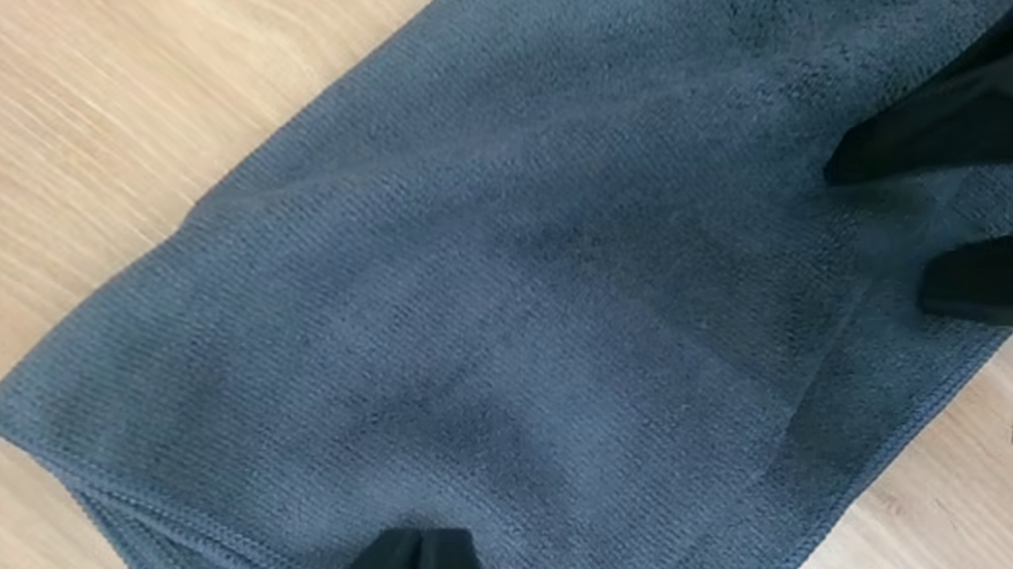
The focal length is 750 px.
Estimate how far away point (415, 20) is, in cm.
22.5
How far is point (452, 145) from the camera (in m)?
0.22
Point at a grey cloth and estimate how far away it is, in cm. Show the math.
Pixel: (541, 296)
Edge pixels: (395, 39), (837, 515)
Span in pixels = sqrt((837 - 395)**2 + (515 - 39)**2) = 650 px
Real span ~ 19.6 cm
Depth = focal length * real span / span in pixels = 750 * 19.6 / 650 = 22.6 cm
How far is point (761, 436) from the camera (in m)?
0.22
